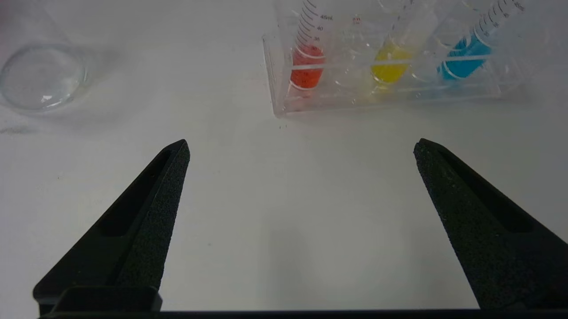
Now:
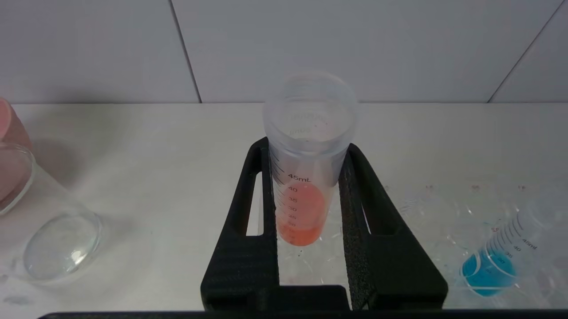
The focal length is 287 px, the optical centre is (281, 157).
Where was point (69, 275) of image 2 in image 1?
[65, 104]
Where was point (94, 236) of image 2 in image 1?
[78, 67]
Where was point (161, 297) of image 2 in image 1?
[174, 115]
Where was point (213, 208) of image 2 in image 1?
[205, 33]
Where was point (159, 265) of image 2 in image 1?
[163, 89]
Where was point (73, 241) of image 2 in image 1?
[56, 73]
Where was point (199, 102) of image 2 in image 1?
out of view
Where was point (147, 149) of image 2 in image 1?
out of view
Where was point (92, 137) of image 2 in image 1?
out of view
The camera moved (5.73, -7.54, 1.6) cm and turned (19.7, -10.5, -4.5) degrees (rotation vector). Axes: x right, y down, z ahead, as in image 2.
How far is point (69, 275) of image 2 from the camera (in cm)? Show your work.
Same point in image 1: (65, 104)
Lens distortion: small
Without the rotation = (65, 104) rotated by (-19.7, 10.5, 4.5) degrees = (141, 191)
Disparity in y = 191 - 275 = -84 px
Pixels from centre = 191 - 157 = 34 px
Depth = (focal length * move down - pixels from centre * move ahead) / disparity = (287 * (-7.54) - 34 * 1.6) / (-84) = (-2163.98 - 54.4) / (-84) = -2218.38 / (-84) = 26.4 cm
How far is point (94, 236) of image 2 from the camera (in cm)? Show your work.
Same point in image 1: (78, 67)
Lens distortion: small
Without the rotation = (78, 67) rotated by (-19.7, 10.5, 4.5) degrees = (159, 161)
Disparity in y = 161 - 236 = -75 px
Pixels from centre = 161 - 157 = 4 px
Depth = (focal length * move down - pixels from centre * move ahead) / disparity = (287 * (-7.54) - 4 * 1.6) / (-75) = (-2163.98 - 6.4) / (-75) = -2170.38 / (-75) = 28.9 cm
